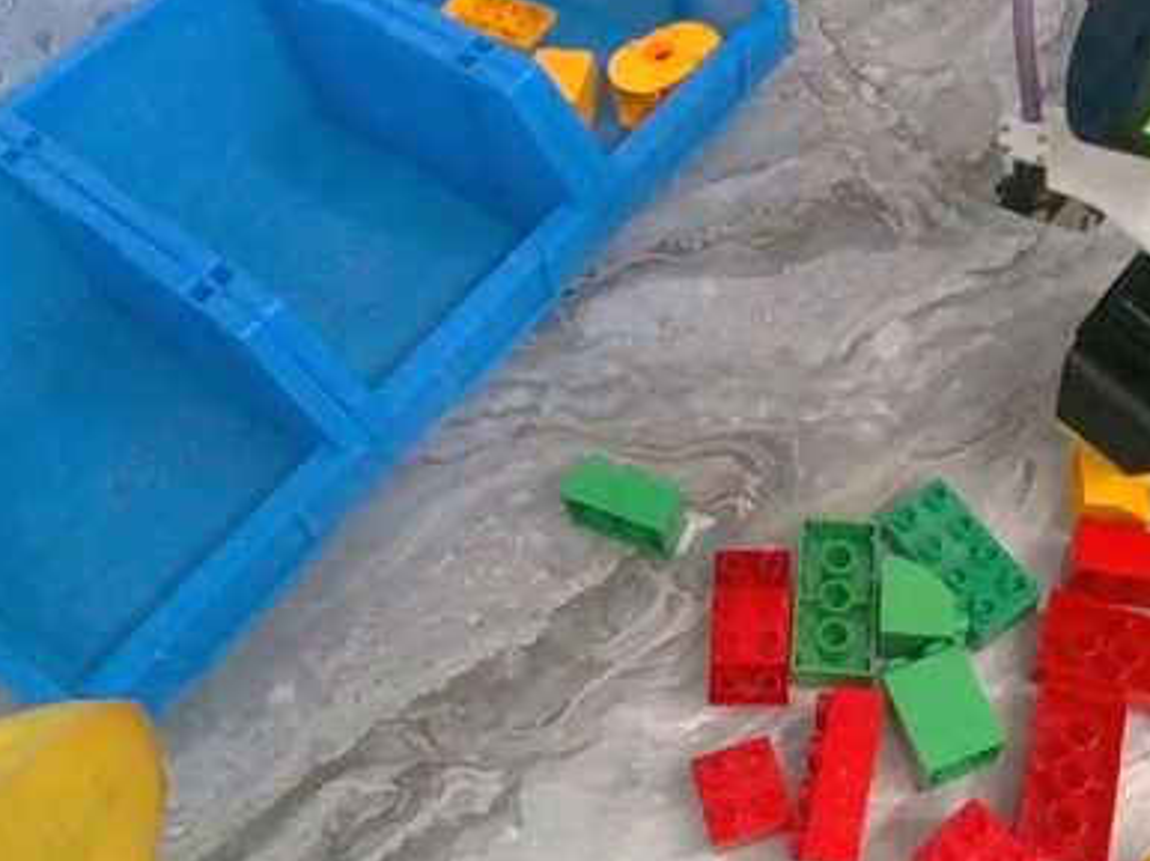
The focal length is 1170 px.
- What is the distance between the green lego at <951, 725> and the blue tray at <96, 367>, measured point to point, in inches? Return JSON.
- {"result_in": 17.3}
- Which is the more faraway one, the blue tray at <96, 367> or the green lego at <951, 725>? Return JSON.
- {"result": "blue tray"}
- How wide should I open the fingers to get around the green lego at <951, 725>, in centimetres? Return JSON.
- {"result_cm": 3.2}
